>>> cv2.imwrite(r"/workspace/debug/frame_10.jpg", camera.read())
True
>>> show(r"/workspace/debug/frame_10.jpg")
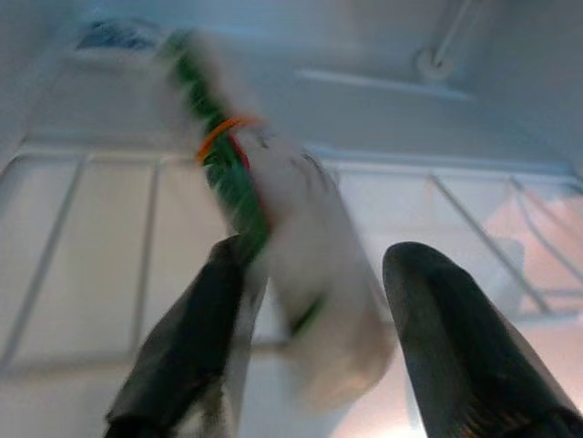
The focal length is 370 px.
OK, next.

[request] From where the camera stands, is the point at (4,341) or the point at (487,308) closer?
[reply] The point at (487,308).
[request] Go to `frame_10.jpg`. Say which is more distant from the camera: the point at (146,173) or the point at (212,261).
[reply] I'd go with the point at (146,173).
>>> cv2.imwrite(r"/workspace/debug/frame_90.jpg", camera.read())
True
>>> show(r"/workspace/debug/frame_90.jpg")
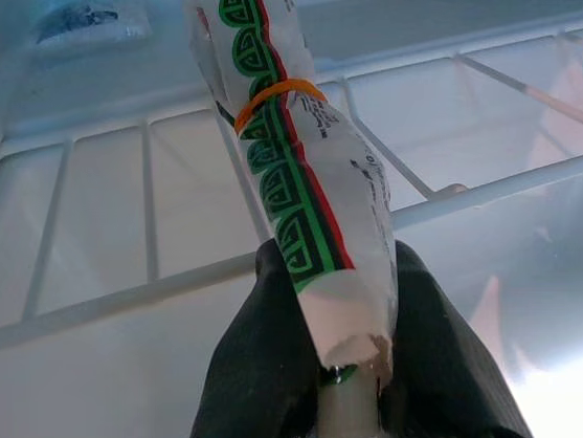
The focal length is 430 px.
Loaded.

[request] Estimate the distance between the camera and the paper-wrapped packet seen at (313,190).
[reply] Around 6.7 centimetres.
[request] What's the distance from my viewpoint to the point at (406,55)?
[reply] That's 19.0 centimetres.
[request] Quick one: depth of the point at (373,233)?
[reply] Roughly 6.5 centimetres.
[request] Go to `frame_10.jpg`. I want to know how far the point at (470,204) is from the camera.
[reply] Maybe 21.8 centimetres.
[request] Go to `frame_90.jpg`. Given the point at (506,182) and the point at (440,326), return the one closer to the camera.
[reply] The nearer one is the point at (440,326).
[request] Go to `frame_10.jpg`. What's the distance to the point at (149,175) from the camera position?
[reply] Roughly 16.1 centimetres.
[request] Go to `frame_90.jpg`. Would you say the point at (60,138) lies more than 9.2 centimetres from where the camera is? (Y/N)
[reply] Y.
